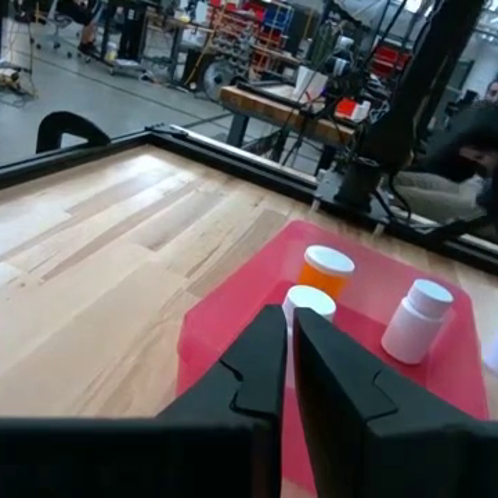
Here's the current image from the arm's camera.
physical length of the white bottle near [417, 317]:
78 millimeters.
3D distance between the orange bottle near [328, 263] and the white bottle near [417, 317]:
90 millimeters.
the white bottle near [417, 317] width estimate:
39 millimeters.
